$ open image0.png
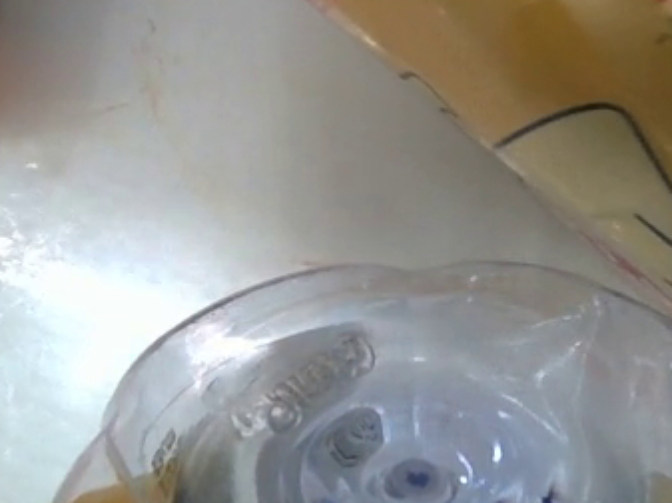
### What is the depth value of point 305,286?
13.6 cm

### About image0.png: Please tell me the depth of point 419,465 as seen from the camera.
10.5 cm

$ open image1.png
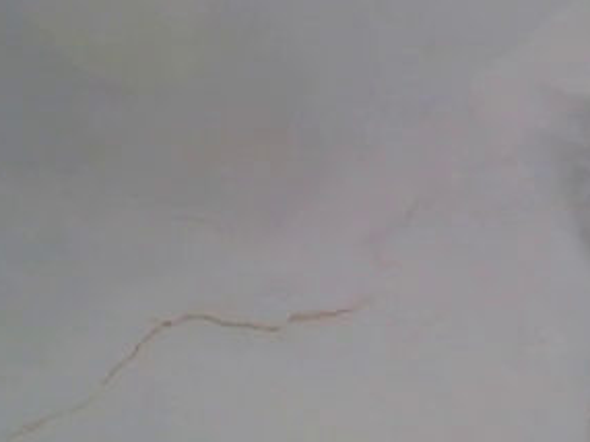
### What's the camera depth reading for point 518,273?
33.0 cm

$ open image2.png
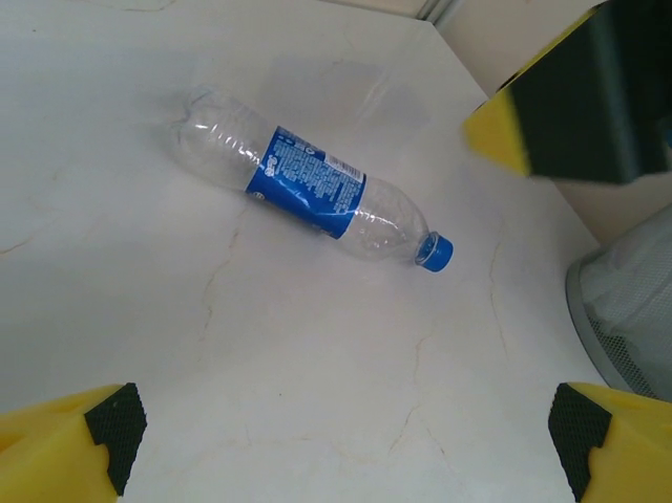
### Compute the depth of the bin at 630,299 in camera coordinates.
41.8 cm

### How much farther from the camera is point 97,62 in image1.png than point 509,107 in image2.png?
13.0 cm

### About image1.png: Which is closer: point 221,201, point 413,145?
point 221,201

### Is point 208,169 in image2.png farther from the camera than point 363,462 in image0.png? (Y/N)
Y

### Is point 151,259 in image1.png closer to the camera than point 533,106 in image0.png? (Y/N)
N

